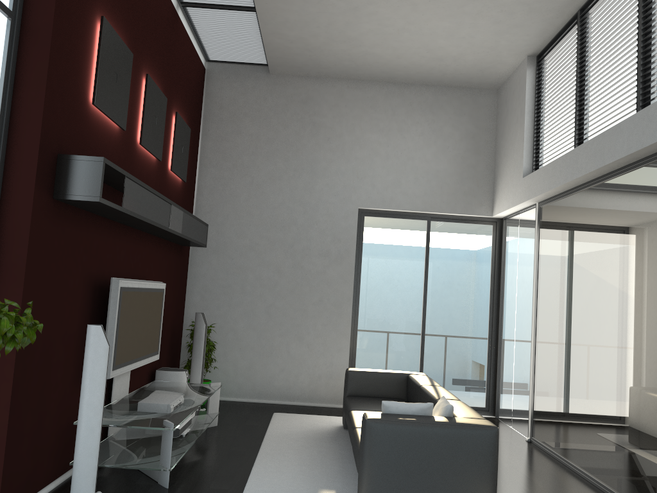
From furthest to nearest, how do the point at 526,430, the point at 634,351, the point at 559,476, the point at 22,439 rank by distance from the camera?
the point at 526,430
the point at 559,476
the point at 634,351
the point at 22,439

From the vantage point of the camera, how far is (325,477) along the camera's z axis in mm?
4594

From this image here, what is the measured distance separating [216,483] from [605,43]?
196 inches

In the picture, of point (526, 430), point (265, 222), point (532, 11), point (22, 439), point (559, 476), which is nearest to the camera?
point (22, 439)

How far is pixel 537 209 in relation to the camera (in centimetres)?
658

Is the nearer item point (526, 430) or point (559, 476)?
point (559, 476)

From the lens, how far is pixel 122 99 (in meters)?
4.71

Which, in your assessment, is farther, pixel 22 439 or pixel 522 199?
pixel 522 199

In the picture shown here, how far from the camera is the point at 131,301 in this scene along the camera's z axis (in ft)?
15.9

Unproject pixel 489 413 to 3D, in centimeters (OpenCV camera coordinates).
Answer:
(218, 226, 770)

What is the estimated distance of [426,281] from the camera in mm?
7843

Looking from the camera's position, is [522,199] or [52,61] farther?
[522,199]

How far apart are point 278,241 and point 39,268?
4.29 meters

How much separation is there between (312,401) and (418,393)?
7.69ft

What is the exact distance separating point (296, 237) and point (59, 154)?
167 inches

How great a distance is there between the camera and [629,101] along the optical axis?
4660mm

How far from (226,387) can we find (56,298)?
4016 mm

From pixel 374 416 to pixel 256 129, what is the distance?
5026 mm

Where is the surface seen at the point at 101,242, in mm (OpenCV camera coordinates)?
(-1841, -29, 4619)

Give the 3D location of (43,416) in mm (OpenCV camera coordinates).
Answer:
(-1911, 1137, 3813)

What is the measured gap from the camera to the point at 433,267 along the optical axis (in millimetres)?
7885

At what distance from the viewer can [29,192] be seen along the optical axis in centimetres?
349

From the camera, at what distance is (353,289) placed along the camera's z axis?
7716 mm
